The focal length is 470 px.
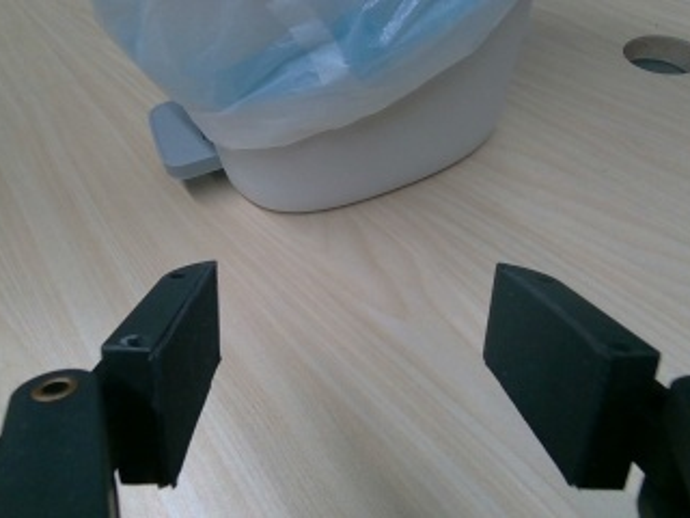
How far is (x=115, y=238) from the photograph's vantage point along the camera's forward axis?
10.44 inches

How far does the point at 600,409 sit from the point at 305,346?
159 millimetres

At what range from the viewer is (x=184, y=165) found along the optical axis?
0.256 metres

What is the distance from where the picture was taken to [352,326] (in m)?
0.225

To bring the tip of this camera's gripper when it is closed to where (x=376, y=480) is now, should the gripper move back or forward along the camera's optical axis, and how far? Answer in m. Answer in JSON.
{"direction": "forward", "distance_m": 0.071}

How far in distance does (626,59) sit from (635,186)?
12.9 centimetres

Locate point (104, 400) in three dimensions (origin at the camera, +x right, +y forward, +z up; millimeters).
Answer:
(-36, 67, -21)

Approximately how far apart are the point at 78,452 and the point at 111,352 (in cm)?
1.7

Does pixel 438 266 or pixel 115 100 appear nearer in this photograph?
pixel 438 266

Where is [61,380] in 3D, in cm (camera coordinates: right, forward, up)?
(-4.1, 6.4, -1.7)

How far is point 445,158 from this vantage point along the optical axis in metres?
0.272

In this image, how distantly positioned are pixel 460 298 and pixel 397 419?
0.068 meters

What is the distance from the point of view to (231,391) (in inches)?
8.17

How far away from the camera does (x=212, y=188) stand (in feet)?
0.937

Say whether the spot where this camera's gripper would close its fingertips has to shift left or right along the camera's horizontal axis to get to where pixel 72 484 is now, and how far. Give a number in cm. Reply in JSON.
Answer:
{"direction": "left", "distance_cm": 2.8}

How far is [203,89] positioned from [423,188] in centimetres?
13.8

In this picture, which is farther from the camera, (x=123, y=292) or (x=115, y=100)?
(x=115, y=100)

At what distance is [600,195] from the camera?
26.7cm

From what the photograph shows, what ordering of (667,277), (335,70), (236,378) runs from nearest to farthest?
1. (335,70)
2. (236,378)
3. (667,277)

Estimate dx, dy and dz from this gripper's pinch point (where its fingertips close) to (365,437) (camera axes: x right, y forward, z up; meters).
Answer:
(0.008, 0.082, -0.067)

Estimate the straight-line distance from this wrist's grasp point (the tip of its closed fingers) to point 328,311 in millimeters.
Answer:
119

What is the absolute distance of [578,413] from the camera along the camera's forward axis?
76 millimetres

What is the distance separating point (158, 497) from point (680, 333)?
23.3 centimetres

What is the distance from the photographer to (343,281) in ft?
0.790

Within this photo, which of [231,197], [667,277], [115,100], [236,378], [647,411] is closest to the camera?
[647,411]

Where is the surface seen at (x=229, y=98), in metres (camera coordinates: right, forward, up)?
(-0.048, 0.192, 0.067)

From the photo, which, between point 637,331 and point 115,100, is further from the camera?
point 115,100
